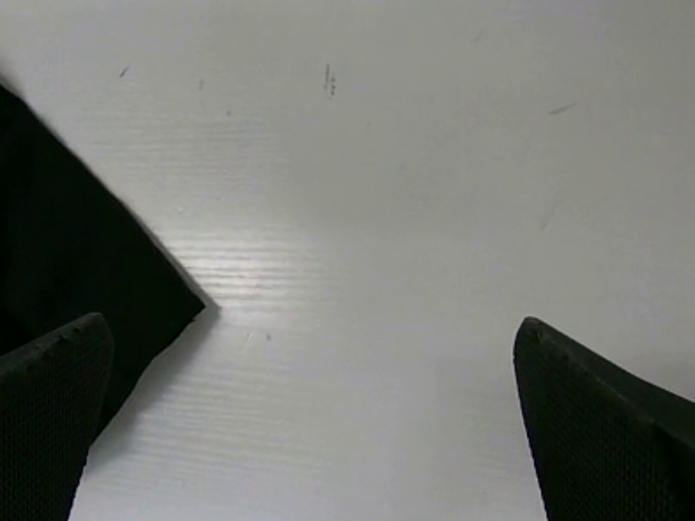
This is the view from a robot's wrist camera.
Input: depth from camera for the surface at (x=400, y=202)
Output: Looks like 35.8 cm.
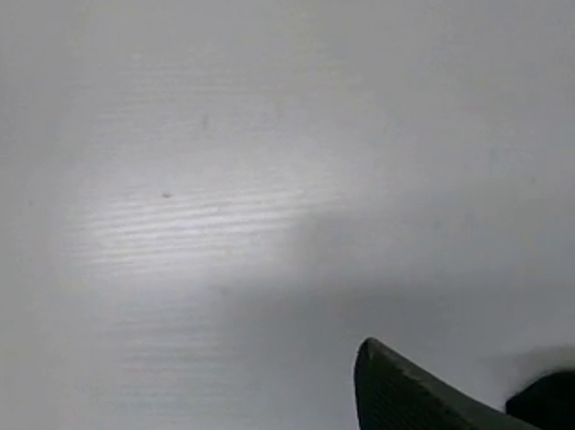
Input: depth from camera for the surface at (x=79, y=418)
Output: Looks like 37.2 cm.
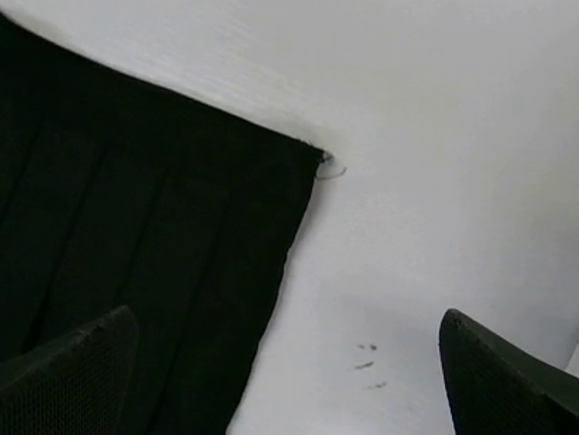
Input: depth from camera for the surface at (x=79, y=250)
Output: Looks like 33.3 cm.
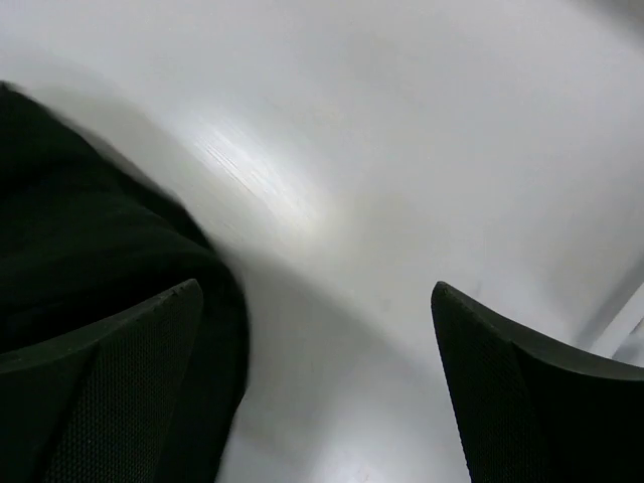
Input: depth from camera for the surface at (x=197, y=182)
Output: Looks like 41.2 cm.
